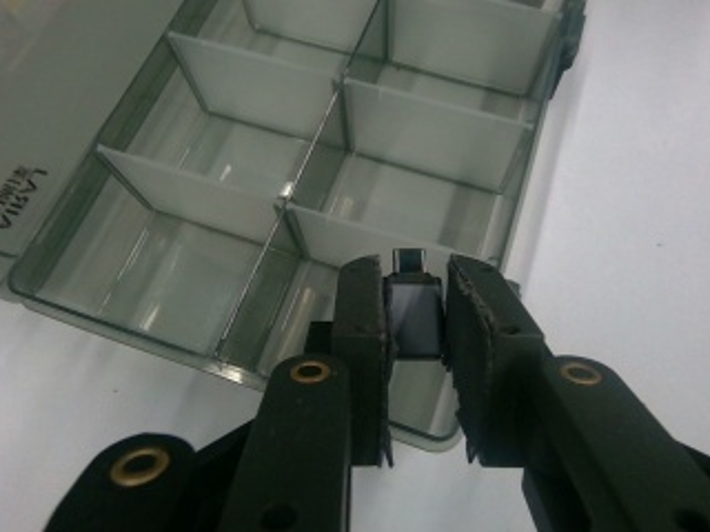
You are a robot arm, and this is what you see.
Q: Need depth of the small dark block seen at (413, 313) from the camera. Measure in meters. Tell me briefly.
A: Close to 0.091 m.
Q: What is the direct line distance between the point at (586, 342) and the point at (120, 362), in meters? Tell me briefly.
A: 0.164 m
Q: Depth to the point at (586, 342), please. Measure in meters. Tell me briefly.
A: Maybe 0.166 m.
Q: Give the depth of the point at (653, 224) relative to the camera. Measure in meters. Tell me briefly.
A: About 0.180 m from the camera.
